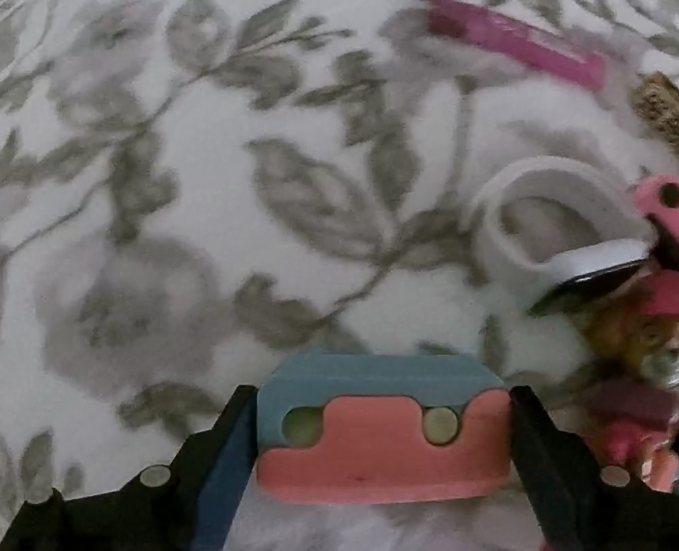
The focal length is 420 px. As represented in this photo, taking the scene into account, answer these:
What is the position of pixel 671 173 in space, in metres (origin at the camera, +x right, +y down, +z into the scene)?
(0.148, -0.048, 0.143)

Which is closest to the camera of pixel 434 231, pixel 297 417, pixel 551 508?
pixel 551 508

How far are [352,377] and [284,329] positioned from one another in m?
0.030

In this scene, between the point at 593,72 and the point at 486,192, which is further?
the point at 593,72

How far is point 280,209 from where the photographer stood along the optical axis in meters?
0.136

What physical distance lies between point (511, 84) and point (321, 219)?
0.095 metres

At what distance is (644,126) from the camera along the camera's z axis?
0.482ft

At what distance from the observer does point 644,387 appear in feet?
0.327

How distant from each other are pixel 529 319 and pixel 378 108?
9.1 cm

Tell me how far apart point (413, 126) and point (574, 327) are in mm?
92

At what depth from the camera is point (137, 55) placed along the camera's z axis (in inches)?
5.81

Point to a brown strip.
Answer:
[674, 131]

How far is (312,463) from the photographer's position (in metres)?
0.102

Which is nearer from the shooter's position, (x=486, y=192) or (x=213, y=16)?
(x=486, y=192)

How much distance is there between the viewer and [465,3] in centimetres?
14.4

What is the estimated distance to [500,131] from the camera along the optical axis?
5.64 inches

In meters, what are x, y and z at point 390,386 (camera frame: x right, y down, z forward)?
(0.013, 0.029, 0.107)

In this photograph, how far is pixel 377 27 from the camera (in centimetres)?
15.1
